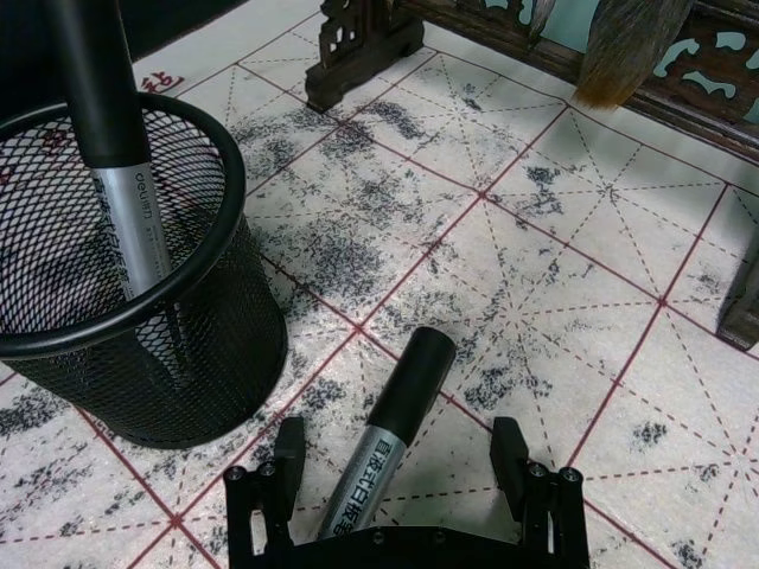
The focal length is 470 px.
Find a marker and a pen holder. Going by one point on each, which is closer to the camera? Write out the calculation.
Marker: at (407, 397), depth ≈ 17.4 cm
Pen holder: at (93, 346), depth ≈ 10.8 cm
Depths: 10.8 < 17.4
Closer: pen holder
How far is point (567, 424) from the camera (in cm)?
18.4
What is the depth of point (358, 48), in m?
0.281
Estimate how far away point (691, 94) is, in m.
0.193
